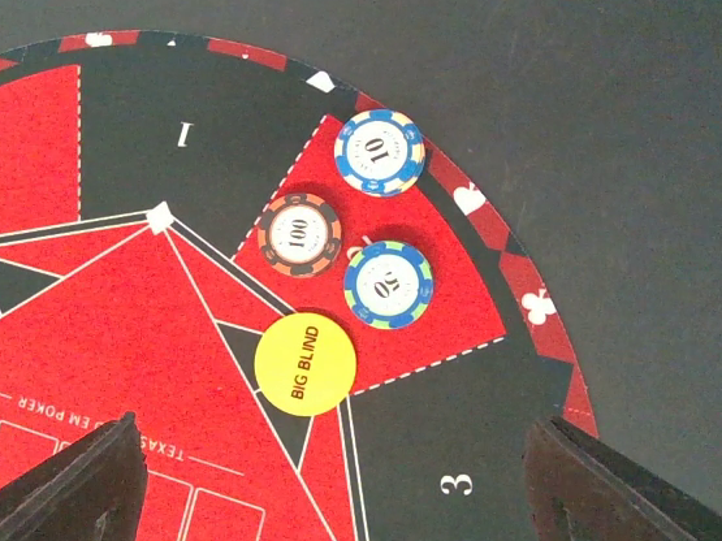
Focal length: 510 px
What would you say the width of the yellow big-blind disc is? Reply in plain English.
About 0.048 m.
Jaw opening for the blue-and-white chip at x=380, y=148? Reply in plain English.
That'd be about 0.041 m.
What depth would a depth sensor at the camera report for the yellow big-blind disc? Reply in plain English.
The depth is 0.241 m.
